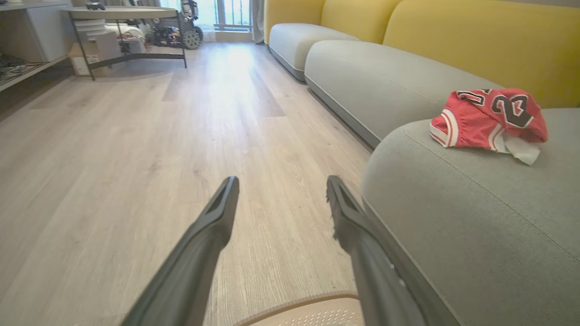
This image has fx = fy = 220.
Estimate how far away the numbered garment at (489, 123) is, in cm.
41.4
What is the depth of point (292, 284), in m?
0.54
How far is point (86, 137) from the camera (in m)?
1.01
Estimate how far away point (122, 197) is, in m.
0.73
